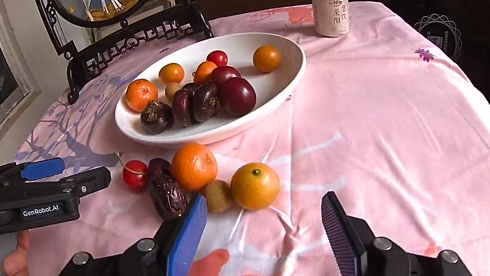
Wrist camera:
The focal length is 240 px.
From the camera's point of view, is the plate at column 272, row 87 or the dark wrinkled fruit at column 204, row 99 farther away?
the plate
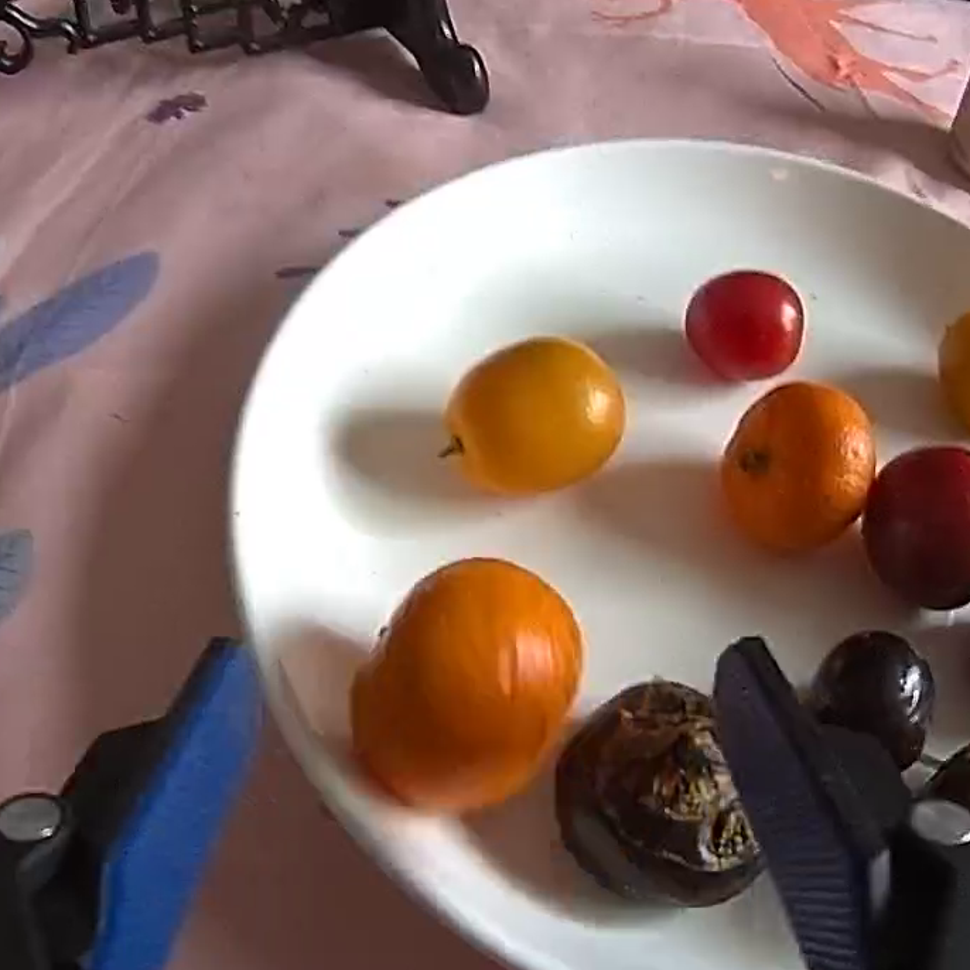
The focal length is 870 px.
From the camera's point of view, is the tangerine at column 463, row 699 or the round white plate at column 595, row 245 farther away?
the round white plate
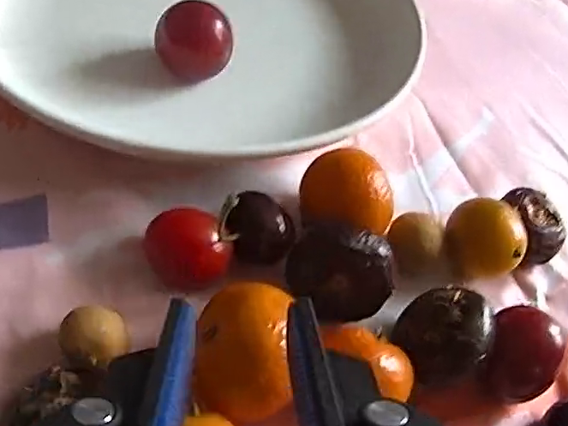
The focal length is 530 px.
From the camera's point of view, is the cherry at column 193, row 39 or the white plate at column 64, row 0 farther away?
the white plate
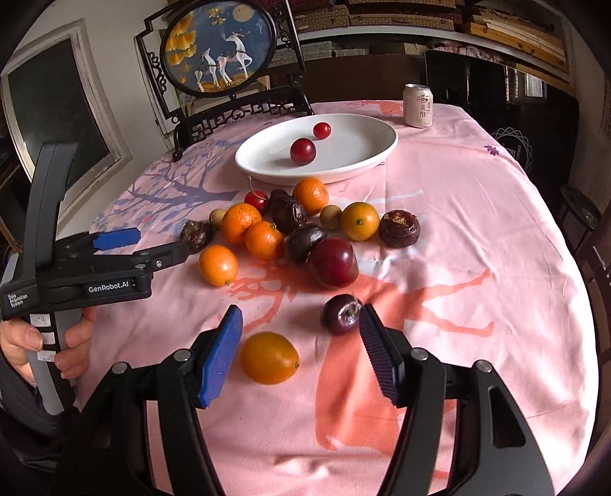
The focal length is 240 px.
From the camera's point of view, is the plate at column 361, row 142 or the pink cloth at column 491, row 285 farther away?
the plate
